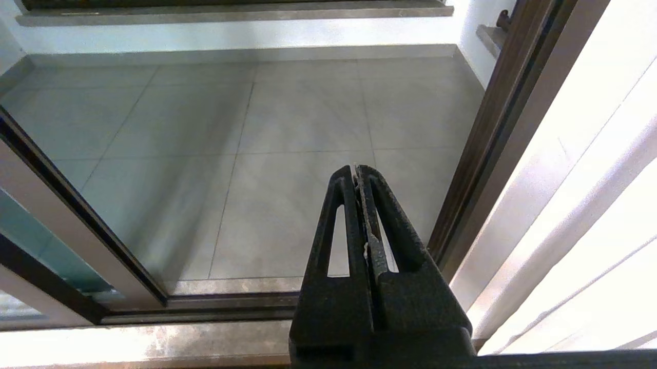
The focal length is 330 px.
[request] Let me check the distance from pixel column 159, row 324 to the white curtain at pixel column 590, row 180. (Unit: millimeters)
[reply] 1052 mm.
[request] Is the white curtain at pixel column 590, row 180 less than 200 mm away from where the picture was taken?
[reply] No.
[request] Estimate depth: pixel column 607, row 124. (Unit: millimeters)
[reply] 309 mm.
[request] Of the two, pixel column 238, row 272 and pixel column 390, row 95, which one is farther back?
[reply] Pixel column 390, row 95.
[request] Please tell me the depth of pixel column 283, row 44 as seen from the camera. (Unit: millimeters)
[reply] 1881 mm.
[request] I want to know how far pixel column 390, row 95 is from pixel column 199, row 330. (Unit: millimeters)
[reply] 1264 mm.
[request] Report the depth value at pixel column 103, row 298. (Unit: millimeters)
[reply] 940 mm.
